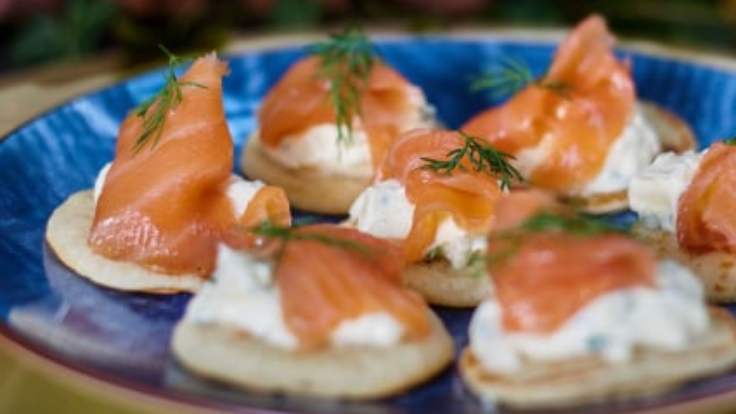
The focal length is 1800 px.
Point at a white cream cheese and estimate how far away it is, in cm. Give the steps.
Location: (601, 324)
Endpoints: (473, 350), (703, 305)
Size in the image = sqrt((703 - 473)**2 + (350 - 305)**2) = 234 px
Real size ~ 4.4 cm
Depth = focal length * real size / size in the image = 1800 * 4.4 / 234 = 33.8 cm
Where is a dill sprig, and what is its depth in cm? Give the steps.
Location: (548, 227)
Endpoints: (490, 241), (626, 227)
Size in the image = sqrt((626 - 490)**2 + (241 - 227)**2) = 137 px
Real size ~ 2.6 cm
Depth = focal length * real size / size in the image = 1800 * 2.6 / 137 = 34.2 cm
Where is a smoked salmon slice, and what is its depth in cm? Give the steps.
Location: (177, 181)
Endpoints: (158, 269), (205, 56)
Size in the image = sqrt((205 - 158)**2 + (269 - 56)**2) = 218 px
Real size ~ 4.9 cm
Depth = focal length * real size / size in the image = 1800 * 4.9 / 218 = 40.5 cm
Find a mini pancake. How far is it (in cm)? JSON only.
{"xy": [612, 373], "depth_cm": 33.2}
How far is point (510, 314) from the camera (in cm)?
34.6
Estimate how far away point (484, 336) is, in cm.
34.8
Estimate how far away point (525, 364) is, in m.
0.340
